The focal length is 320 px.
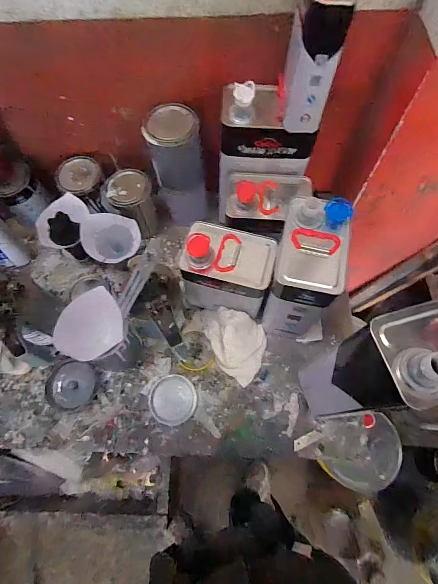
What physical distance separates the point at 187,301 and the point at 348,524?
85.2 cm

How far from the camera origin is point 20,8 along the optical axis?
1.610 ft

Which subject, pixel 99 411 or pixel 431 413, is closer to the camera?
pixel 99 411

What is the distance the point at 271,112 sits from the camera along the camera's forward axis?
0.580 m

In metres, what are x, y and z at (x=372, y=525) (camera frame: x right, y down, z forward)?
(0.455, 0.692, 0.958)

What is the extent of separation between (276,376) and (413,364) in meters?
0.354

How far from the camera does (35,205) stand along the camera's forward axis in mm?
796

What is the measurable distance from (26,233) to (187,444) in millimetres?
640

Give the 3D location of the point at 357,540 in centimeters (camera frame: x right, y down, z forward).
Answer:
(40.6, 72.5, 94.5)

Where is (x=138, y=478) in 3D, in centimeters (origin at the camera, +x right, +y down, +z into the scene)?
(-19.1, 44.6, 77.4)

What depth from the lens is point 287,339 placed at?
2.263ft

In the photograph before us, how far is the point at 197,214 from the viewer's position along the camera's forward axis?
0.765 metres

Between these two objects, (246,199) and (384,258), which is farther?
(384,258)

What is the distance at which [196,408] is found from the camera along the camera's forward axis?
0.653 meters

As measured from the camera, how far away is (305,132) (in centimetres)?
55.0

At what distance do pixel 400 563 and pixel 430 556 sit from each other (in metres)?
0.397

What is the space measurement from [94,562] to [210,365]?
1.081 metres

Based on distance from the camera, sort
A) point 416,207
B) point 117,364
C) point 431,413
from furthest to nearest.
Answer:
point 431,413 > point 416,207 > point 117,364

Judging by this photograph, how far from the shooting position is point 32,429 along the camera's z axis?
640 mm

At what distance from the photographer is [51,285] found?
0.759 meters

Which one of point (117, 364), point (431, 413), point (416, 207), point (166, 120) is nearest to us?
point (166, 120)

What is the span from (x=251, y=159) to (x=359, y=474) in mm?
944
